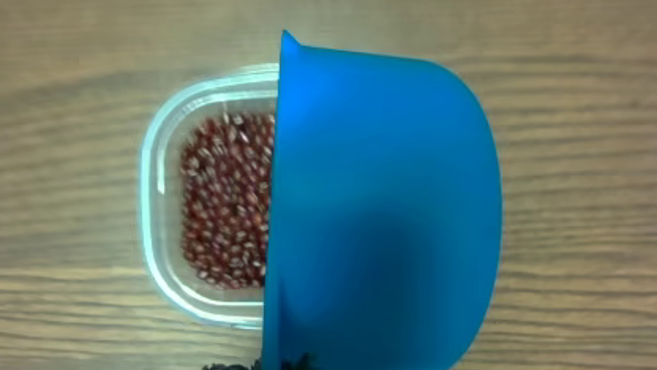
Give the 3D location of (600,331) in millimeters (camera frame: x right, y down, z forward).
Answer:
(159, 86, 314)

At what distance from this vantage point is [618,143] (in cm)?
32.1

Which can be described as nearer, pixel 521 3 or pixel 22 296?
pixel 22 296

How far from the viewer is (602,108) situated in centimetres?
32.1

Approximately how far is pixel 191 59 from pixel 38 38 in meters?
0.095

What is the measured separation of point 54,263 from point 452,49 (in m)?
0.271

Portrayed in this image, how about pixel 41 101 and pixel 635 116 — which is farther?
pixel 635 116

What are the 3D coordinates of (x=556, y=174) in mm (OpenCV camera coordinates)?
(134, -6, 317)

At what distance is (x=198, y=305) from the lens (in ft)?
0.748

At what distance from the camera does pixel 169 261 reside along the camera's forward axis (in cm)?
23.6

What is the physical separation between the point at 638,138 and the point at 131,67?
30.5cm

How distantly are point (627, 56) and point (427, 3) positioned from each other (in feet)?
0.403

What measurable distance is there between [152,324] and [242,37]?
18.0 centimetres

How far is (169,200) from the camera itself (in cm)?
24.3

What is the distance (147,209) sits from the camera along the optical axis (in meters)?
0.226

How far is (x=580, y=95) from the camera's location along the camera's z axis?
1.051 feet

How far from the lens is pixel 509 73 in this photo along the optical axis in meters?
0.318

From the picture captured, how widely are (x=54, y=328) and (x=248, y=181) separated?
155mm

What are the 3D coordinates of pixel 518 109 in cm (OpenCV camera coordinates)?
(11.2, -4.4, 31.7)

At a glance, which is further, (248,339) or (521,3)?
(521,3)

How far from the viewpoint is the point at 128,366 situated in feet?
0.958
